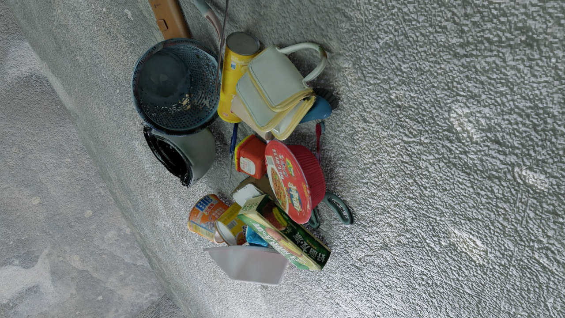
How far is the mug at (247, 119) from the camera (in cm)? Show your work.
Endpoints: (231, 100), (269, 141)
Physical size ≈ 12.1 cm
Size in the image = √((269 - 231)² + (141 - 100)²) = 56 px
Focal length ≈ 410 px
Depth = focal length · physical size / size in the image = 410 · 12.1 / 56 = 88.6 cm
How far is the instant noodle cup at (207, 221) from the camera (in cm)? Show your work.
Endpoints: (213, 194), (207, 239)
Physical size ≈ 15.4 cm
Size in the image = √((213 - 207)² + (239 - 194)²) = 45 px
Depth = focal length · physical size / size in the image = 410 · 15.4 / 45 = 140.3 cm
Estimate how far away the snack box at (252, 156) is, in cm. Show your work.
Endpoints: (253, 134), (253, 177)
Physical size ≈ 10.7 cm
Size in the image = 177 - 134 = 43 px
Depth = focal length · physical size / size in the image = 410 · 10.7 / 43 = 102.0 cm
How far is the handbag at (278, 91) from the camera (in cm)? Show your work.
Endpoints: (314, 43), (250, 127)
Physical size ≈ 19.2 cm
Size in the image = √((314 - 250)² + (127 - 43)²) = 106 px
Depth = focal length · physical size / size in the image = 410 · 19.2 / 106 = 74.3 cm
